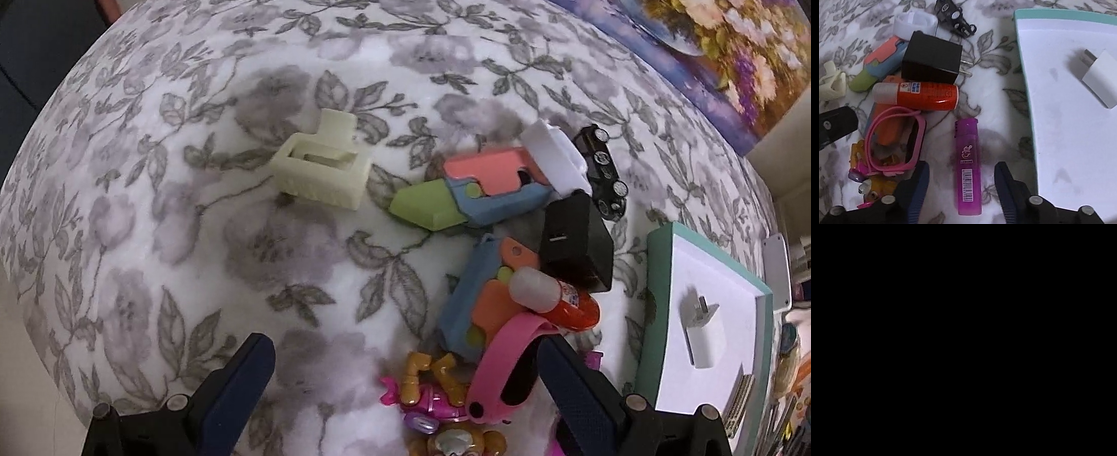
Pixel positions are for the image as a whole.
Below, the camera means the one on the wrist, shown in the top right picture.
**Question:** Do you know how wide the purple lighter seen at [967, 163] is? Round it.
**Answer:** Roughly 0.02m.

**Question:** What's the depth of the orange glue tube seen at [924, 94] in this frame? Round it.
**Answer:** Roughly 0.15m.

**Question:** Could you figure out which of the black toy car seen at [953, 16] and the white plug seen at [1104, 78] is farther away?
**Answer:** The black toy car.

